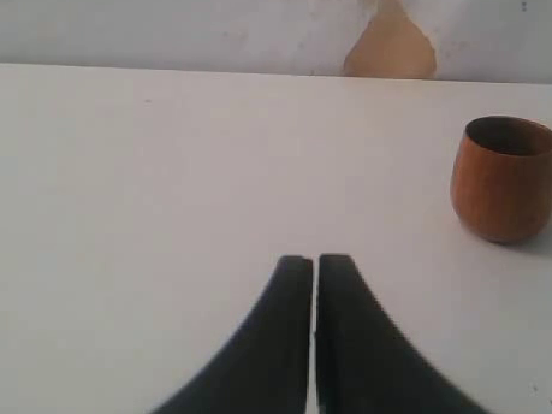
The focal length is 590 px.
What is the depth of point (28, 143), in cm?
57.6
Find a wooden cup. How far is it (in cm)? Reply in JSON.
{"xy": [505, 175], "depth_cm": 40.8}
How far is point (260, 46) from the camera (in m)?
0.737
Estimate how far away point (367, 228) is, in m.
0.460
